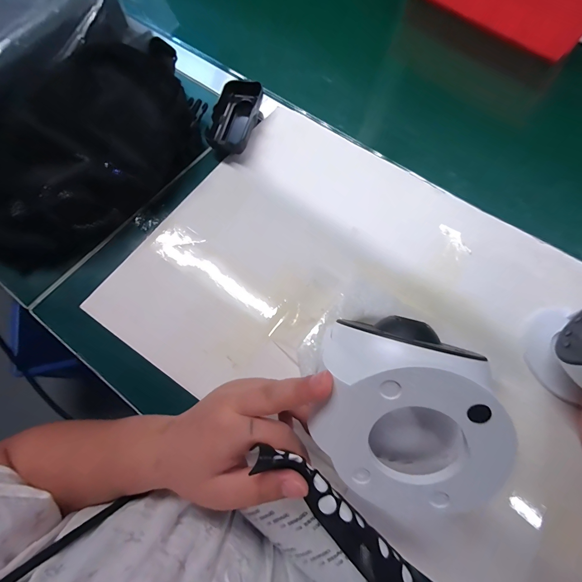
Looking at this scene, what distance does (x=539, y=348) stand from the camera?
28.9 centimetres

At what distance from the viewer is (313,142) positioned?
37.3 cm

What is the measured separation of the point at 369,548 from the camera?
6.89 inches

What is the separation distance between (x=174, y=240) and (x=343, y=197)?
0.20 metres

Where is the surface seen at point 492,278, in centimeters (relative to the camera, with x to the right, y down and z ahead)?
(21.8, -1.3, 32.0)

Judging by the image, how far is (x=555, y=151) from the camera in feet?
1.38

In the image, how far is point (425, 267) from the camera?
32.1 centimetres

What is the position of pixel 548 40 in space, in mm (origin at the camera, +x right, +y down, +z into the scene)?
(380, -369, 435)

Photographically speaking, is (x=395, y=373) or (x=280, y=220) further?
(x=280, y=220)

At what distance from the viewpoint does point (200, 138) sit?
1.207 feet

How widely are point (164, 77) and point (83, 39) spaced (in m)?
0.08

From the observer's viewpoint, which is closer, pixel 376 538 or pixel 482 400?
pixel 482 400

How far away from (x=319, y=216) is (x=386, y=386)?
0.767ft

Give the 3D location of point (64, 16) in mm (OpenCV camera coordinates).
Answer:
(-235, -285, 306)

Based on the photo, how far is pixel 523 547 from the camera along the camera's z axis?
0.796ft

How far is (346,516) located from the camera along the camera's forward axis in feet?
0.57

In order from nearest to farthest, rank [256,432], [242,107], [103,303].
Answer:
[256,432] → [103,303] → [242,107]

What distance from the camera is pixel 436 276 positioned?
317 mm

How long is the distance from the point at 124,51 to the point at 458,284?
0.47m

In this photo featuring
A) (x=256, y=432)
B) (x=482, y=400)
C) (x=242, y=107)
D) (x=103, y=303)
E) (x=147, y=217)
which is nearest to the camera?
(x=482, y=400)

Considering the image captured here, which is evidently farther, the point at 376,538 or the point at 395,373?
the point at 376,538

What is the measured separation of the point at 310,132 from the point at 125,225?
253mm

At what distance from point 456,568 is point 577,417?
0.17 metres
